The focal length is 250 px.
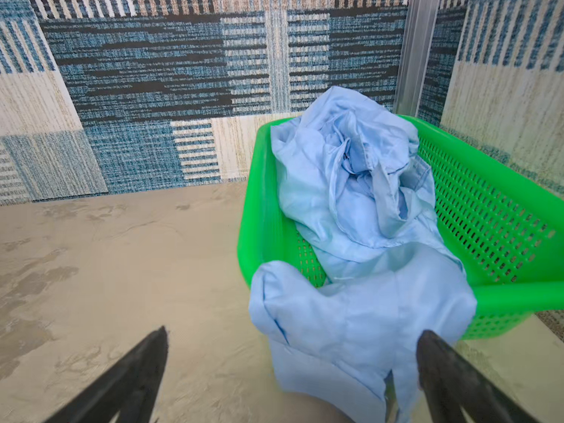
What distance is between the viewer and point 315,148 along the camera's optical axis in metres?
0.325

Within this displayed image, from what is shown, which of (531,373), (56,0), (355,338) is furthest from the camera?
(56,0)

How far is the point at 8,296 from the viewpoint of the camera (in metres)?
0.290

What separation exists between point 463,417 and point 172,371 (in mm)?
208

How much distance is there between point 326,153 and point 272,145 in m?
0.085

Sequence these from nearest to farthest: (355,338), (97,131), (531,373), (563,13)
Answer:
(355,338), (531,373), (563,13), (97,131)

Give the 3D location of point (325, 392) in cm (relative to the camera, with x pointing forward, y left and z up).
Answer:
(15.6, -2.7, -10.2)

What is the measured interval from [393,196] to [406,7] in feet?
1.175

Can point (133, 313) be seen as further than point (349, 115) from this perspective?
No

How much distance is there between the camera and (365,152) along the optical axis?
26.0 cm

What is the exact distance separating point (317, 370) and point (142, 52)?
1.531 feet

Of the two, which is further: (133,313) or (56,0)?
(56,0)

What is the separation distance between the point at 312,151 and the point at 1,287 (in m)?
0.388

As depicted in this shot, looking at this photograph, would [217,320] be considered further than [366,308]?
Yes

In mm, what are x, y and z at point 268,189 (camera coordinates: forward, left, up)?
(274, 14, 23)

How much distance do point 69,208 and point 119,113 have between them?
169 mm

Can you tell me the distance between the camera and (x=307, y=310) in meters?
0.131

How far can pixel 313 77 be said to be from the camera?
436 millimetres

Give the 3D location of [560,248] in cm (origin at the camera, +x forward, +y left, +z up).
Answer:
(18.8, -21.7, -2.6)

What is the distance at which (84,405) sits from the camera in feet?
0.213

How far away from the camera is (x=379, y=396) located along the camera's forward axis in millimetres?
125

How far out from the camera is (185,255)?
1.059 feet

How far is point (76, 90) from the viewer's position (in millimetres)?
413
